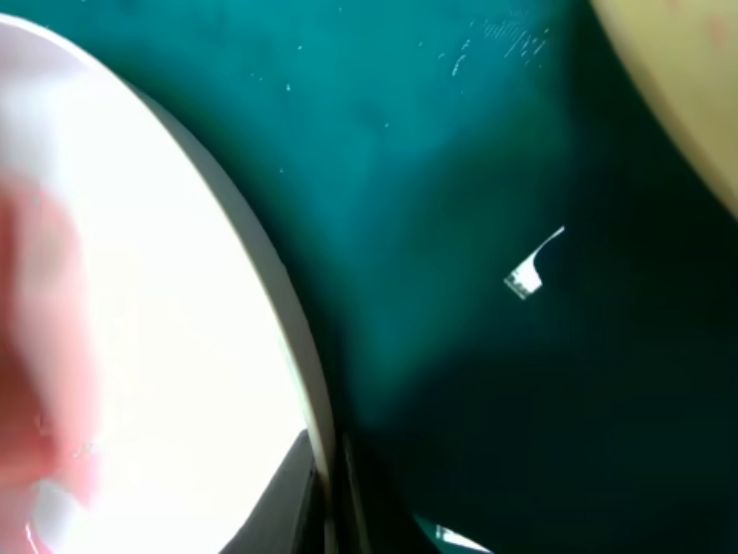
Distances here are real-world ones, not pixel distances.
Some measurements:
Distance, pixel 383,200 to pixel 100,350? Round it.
~8 cm
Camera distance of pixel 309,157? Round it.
~9 cm
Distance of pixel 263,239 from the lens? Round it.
~9 cm
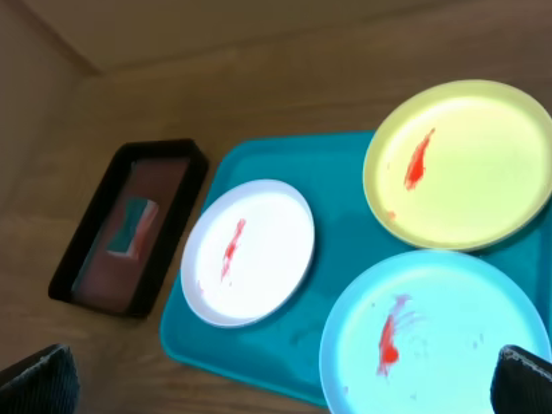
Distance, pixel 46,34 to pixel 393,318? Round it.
~96 cm
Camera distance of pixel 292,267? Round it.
~49 cm
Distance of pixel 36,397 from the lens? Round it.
~8 cm
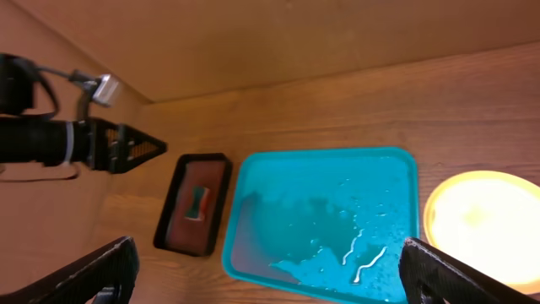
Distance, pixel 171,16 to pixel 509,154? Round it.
~76 cm
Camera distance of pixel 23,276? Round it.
~80 cm
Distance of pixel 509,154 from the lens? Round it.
~47 cm
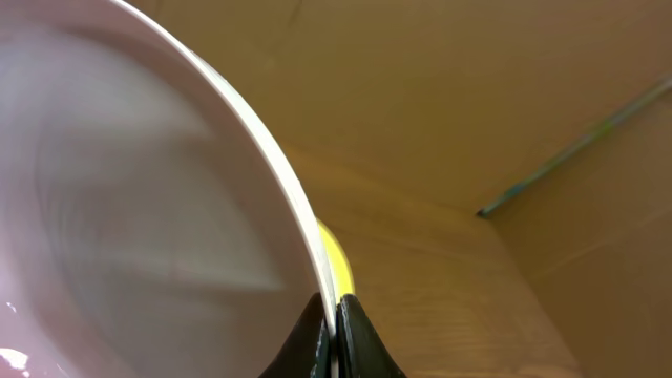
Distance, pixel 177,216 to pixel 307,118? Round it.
~49 cm
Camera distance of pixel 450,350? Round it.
~49 cm
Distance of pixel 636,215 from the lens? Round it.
~67 cm
